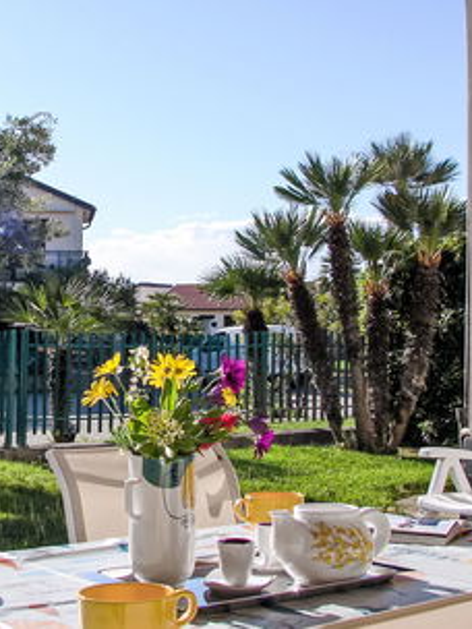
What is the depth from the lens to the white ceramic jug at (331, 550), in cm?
213.5
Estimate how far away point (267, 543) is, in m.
2.37
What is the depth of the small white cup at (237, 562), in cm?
210.7
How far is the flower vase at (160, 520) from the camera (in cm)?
216.2
